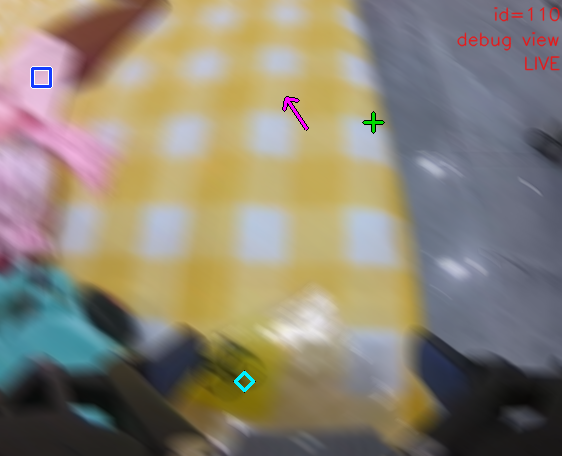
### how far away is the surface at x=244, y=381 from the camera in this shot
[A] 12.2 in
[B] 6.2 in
[B]

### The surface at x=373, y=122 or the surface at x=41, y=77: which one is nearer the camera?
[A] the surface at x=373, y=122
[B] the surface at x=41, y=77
[A]

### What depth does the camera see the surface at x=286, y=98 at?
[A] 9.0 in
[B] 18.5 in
[A]

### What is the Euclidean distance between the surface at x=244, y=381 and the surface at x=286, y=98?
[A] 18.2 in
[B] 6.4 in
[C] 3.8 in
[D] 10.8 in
[B]

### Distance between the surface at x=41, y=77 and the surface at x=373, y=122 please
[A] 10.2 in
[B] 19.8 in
[A]

